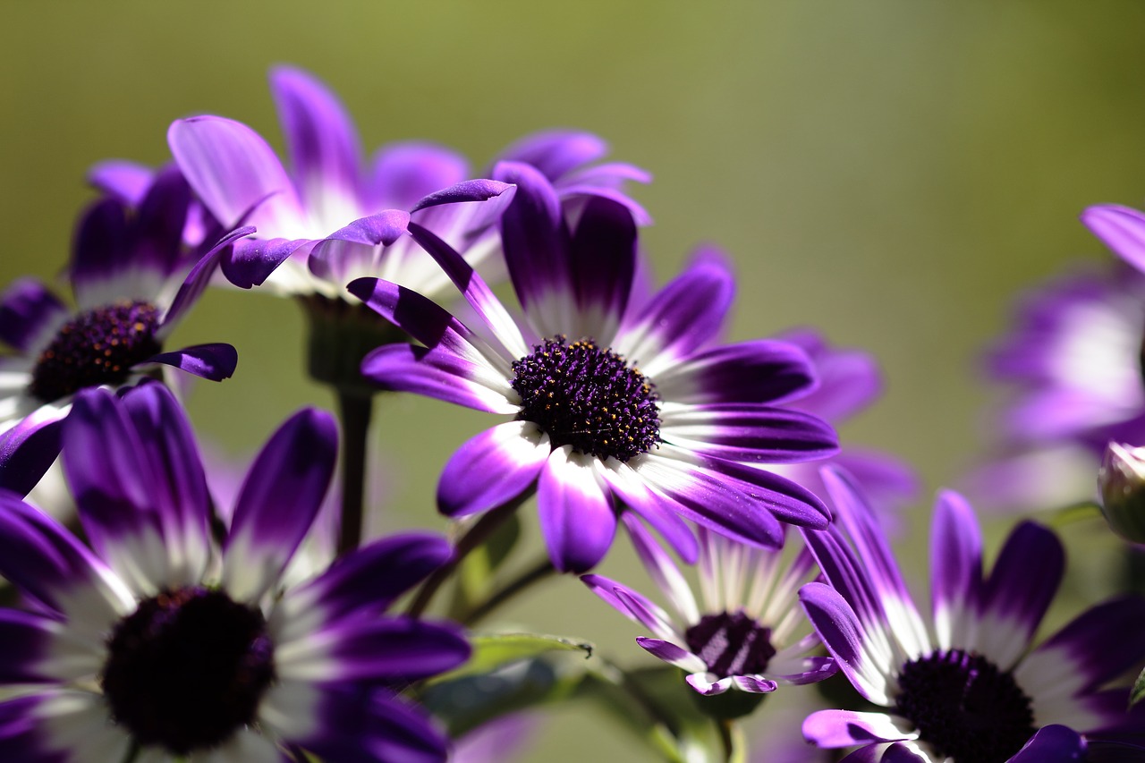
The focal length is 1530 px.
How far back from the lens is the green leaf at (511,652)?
~139mm.
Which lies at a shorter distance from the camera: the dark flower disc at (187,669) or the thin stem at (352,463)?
The dark flower disc.
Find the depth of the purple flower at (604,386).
~135mm.
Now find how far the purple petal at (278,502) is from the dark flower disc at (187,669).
~14mm.
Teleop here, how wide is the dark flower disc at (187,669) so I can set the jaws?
~14mm.
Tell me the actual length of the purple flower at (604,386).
~46mm.
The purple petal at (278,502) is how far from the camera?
~117mm.
